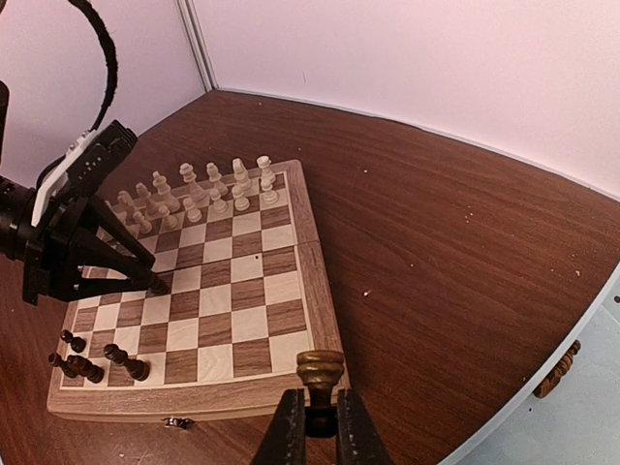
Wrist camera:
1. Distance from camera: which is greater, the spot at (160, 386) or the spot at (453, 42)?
the spot at (453, 42)
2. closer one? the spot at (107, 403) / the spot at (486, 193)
the spot at (107, 403)
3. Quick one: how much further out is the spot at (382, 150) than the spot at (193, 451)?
9.2 inches
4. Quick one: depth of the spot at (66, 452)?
7.8 inches
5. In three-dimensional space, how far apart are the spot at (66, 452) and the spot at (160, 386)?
5.6 inches
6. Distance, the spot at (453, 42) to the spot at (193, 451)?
21.5 inches
